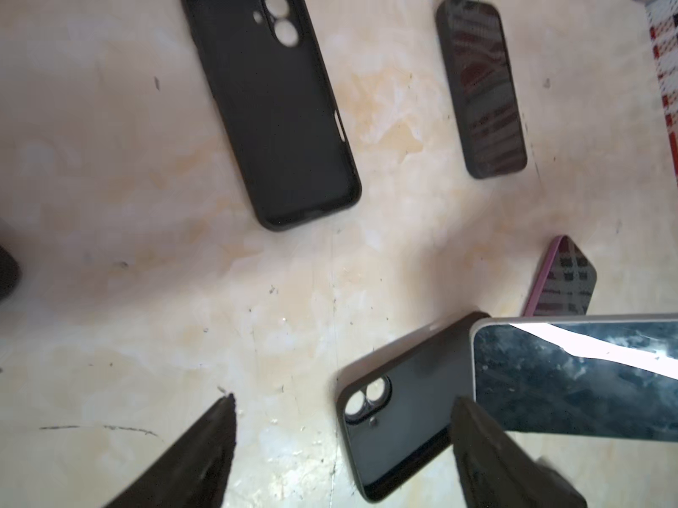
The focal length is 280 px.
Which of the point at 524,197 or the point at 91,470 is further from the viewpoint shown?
the point at 524,197

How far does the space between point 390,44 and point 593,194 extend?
0.964ft

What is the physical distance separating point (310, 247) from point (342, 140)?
7.5 centimetres

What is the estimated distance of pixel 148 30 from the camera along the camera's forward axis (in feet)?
0.530

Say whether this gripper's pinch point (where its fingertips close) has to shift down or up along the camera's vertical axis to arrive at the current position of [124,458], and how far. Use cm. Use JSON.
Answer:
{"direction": "down", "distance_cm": 4.4}

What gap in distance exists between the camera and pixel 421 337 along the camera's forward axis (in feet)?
0.723

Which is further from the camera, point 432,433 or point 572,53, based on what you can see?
point 572,53

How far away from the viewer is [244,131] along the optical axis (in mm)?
175

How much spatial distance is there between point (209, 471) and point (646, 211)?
1.848ft

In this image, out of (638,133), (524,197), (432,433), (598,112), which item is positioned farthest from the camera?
(638,133)

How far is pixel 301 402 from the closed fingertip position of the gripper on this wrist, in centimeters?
9.7

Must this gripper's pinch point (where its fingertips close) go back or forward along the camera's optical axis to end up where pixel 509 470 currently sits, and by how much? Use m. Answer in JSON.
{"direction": "back", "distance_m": 0.031}

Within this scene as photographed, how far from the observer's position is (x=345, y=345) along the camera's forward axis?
0.195 m

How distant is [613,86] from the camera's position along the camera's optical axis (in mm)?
372

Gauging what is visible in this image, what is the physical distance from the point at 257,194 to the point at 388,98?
129 mm

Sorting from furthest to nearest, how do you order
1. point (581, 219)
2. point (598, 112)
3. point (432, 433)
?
point (598, 112), point (581, 219), point (432, 433)

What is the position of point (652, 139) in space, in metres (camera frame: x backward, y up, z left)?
(-0.408, 0.157, -0.460)

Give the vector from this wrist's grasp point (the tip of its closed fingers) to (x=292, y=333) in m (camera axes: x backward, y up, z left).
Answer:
(-0.087, 0.003, 0.030)

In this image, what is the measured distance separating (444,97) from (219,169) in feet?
0.647

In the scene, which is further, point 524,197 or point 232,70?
point 524,197

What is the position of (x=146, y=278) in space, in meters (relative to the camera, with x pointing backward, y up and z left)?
(-0.153, -0.012, 0.101)

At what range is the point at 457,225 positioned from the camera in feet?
0.796

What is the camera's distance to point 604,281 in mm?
329

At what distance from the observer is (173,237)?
0.159 meters

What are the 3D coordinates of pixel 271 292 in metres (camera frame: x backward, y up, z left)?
(-0.178, -0.022, 0.041)

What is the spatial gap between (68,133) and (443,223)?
0.242 m

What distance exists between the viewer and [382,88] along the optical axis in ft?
0.729
